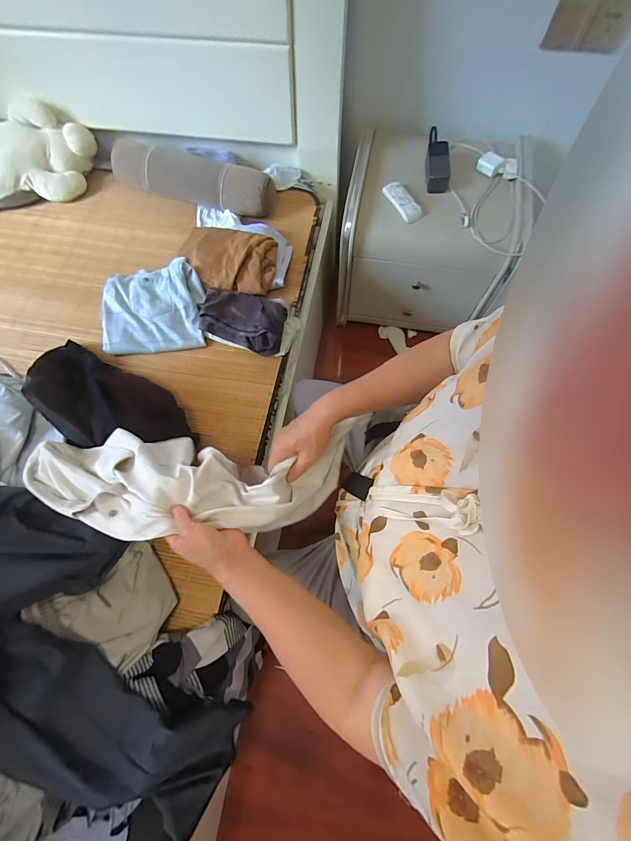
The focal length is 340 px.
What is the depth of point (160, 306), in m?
0.804
